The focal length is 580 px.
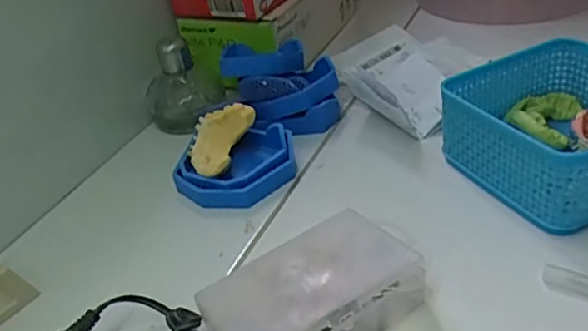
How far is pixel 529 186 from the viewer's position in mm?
374

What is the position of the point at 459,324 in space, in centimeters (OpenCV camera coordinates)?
(9.6, 9.3, 33.7)

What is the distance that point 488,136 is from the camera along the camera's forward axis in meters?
0.394

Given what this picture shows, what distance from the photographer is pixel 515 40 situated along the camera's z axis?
66.9 centimetres

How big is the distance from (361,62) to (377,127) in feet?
0.285

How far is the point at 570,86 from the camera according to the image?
18.92 inches

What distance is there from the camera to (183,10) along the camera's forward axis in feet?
1.892

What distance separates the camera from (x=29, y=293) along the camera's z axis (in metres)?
0.399

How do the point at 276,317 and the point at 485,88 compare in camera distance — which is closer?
the point at 276,317

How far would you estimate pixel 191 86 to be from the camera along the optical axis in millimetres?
566

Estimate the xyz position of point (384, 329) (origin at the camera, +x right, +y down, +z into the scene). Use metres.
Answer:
(0.052, 0.095, 0.335)

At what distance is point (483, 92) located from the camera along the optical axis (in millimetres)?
457

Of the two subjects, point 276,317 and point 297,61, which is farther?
point 297,61

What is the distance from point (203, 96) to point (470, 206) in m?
0.281

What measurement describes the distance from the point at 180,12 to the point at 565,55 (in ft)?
1.171

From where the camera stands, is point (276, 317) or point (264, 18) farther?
point (264, 18)

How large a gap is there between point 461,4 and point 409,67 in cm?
52.7

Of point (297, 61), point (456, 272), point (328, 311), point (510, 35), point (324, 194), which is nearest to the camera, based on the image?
point (328, 311)

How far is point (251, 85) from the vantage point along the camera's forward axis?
0.513 metres

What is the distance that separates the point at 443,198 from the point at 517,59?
0.430ft

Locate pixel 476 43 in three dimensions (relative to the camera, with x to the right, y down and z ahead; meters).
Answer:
(0.217, -0.145, 0.691)

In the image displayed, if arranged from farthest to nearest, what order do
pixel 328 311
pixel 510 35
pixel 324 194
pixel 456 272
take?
pixel 510 35, pixel 324 194, pixel 456 272, pixel 328 311

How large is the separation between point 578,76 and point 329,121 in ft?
0.681
